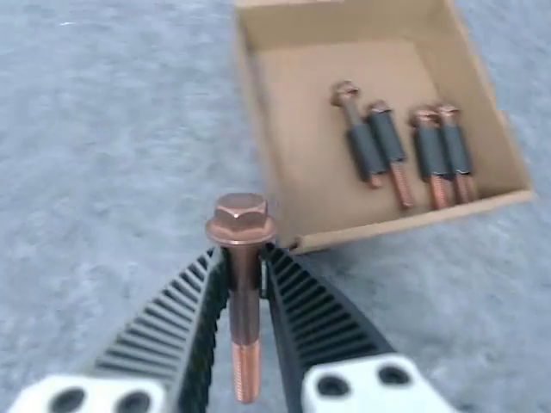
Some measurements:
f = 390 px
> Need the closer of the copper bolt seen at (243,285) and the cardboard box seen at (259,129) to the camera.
the copper bolt
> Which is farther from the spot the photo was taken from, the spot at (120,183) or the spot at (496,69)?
the spot at (496,69)
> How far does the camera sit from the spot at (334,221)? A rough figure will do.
23 cm
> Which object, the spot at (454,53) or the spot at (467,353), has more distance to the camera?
the spot at (454,53)
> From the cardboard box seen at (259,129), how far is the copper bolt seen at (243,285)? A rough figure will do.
12 cm
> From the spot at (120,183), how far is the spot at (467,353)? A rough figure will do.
21 cm
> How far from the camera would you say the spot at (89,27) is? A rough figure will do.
23 cm
